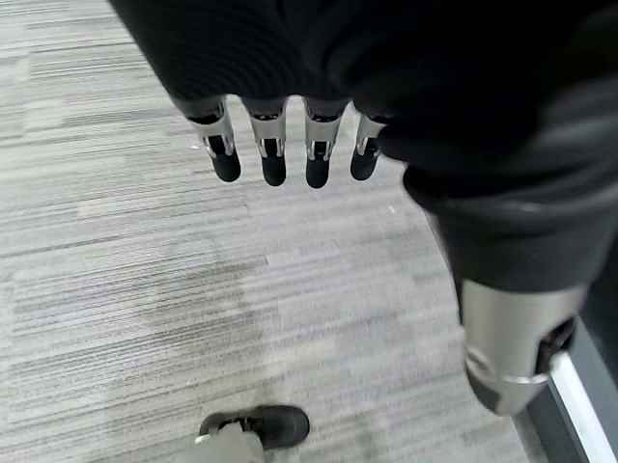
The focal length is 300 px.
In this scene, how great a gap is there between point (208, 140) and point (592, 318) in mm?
683

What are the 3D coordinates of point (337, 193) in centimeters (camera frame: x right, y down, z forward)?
(5.4, -13.2, 71.9)

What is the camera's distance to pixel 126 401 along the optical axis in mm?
510

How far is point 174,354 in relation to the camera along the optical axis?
0.547m

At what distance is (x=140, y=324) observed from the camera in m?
0.556

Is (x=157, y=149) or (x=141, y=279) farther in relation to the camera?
(x=157, y=149)

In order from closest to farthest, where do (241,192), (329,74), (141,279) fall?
1. (329,74)
2. (141,279)
3. (241,192)

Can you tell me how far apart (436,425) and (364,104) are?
65.6 cm

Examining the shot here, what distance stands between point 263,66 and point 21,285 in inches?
28.17

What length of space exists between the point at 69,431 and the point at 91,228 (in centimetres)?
36.3

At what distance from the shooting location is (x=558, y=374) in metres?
0.486

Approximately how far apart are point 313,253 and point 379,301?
0.568 feet

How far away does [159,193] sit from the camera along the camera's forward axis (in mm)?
658

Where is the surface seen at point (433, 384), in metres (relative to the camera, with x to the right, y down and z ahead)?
(0.231, 0.266, 0.591)

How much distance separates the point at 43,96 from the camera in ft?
2.329

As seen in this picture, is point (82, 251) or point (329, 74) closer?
point (329, 74)

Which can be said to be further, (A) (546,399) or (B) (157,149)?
(B) (157,149)

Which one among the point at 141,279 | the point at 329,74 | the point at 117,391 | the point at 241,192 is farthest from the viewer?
the point at 241,192

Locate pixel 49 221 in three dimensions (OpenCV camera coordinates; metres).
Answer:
(-0.527, -0.054, 0.602)

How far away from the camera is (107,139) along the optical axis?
0.691 metres

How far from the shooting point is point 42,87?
72.0 cm

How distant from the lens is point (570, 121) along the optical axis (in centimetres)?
3.3

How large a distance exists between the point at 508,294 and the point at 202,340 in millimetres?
585
